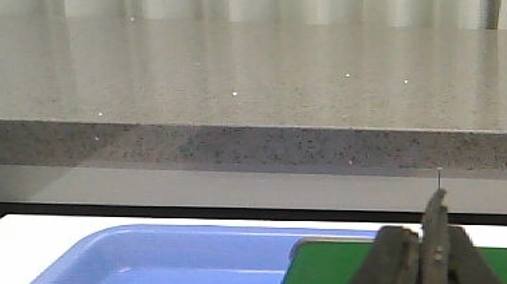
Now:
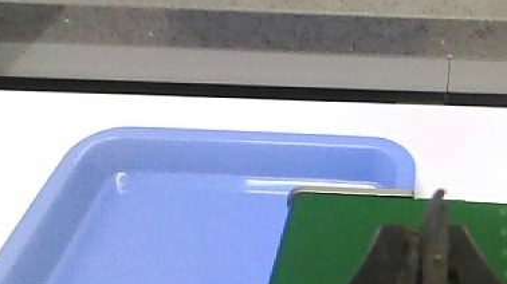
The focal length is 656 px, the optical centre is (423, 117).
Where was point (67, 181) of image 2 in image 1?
[76, 261]
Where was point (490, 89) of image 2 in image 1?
[477, 205]
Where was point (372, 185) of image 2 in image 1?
hidden
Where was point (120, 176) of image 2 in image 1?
[123, 270]
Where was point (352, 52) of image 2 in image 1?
[350, 168]
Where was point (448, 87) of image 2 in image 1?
hidden
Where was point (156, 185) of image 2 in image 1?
[157, 277]
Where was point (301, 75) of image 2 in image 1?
[301, 194]
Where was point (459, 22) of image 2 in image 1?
[447, 134]
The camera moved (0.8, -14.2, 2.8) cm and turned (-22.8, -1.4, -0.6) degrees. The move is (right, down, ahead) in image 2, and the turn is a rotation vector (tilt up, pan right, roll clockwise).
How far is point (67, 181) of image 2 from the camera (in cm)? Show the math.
Match in image 1: (76, 261)
Lens distortion: small
With the camera's turn undone = (76, 261) rotated by (22.8, 1.4, 0.6) degrees = (98, -7)
Disparity in y = -7 − 181 = -188 px
Pixels from centre = -7 − 117 = -124 px
Depth = (focal length × move down − pixels from centre × move ahead) / disparity = (656 × (-14.2) − (-124) × 2.8) / (-188) = (-9315.2 − (-347.2)) / (-188) = -8968 / (-188) = 47.7 cm
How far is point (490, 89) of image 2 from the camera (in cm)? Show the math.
Match in image 1: (477, 205)
Lens distortion: small
With the camera's turn undone = (477, 205) rotated by (22.8, 1.4, 0.6) degrees = (496, -60)
Disparity in y = -60 − 89 = -149 px
Pixels from centre = -60 − 117 = -177 px
Depth = (focal length × move down − pixels from centre × move ahead) / disparity = (656 × (-14.2) − (-177) × 2.8) / (-149) = (-9315.2 − (-495.6)) / (-149) = -8819.6 / (-149) = 59.2 cm
